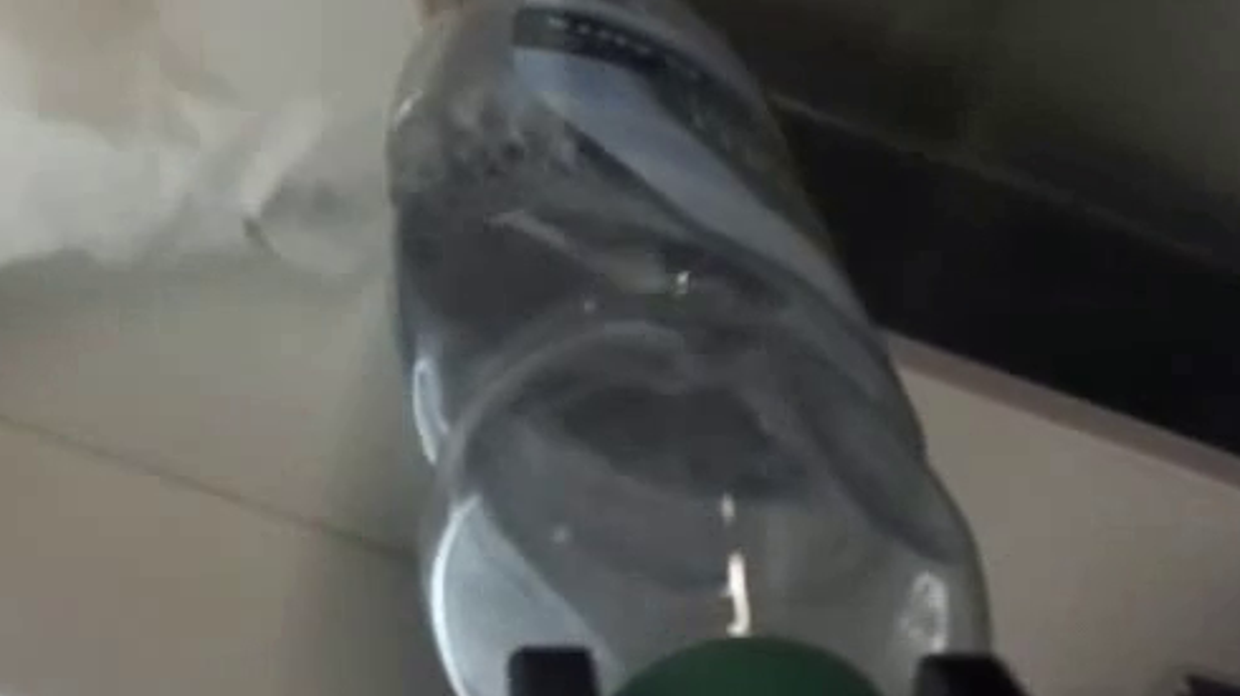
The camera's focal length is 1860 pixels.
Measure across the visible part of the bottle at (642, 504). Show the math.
True size ≈ 5.7 cm
Edges: (427, 607), (896, 385)
Size in the image = sqrt((896 - 427)^2 + (607 - 385)^2) = 519 px
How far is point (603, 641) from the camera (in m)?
0.174
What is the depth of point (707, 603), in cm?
17.3
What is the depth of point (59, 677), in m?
0.422
